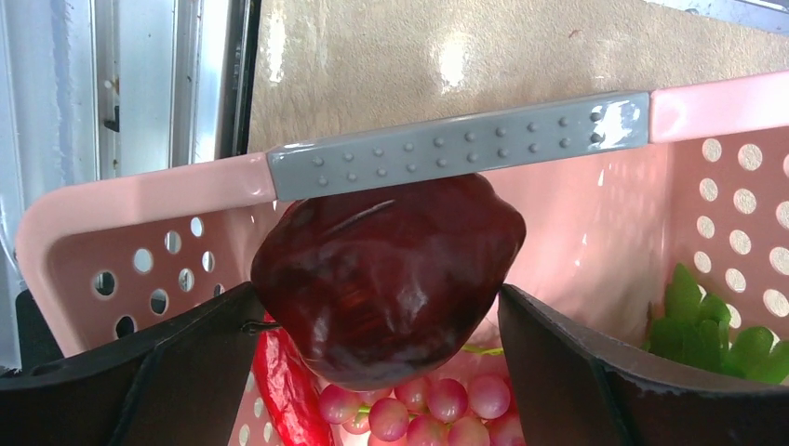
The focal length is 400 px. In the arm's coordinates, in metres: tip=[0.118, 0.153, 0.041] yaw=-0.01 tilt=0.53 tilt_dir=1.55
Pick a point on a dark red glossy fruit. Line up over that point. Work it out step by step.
Dark red glossy fruit: pixel (381, 264)
Spot straight below the gripper: (379, 290)
Offset right in the image ≈ 0.003 m
Offset up in the image ≈ 0.027 m
Image right, in the arm's axes = (cos(yaw), sin(yaw)) = (cos(-0.01), sin(-0.01)) = (1.000, -0.010)
Image up, in the arm's axes = (-sin(yaw), cos(yaw)) = (0.010, 1.000)
Move = offset right × image right + offset up × image up = 0.003 × (1.000, -0.010) + 0.027 × (0.010, 1.000) = (0.003, 0.027) m
Goal = tip + move = (0.118, 0.153) + (0.003, 0.027) = (0.121, 0.180) m
Length of the move = √(0.003² + 0.027²) = 0.027 m
Lined up to begin with (within 0.02 m)? 0.027 ≥ 0.02, so no
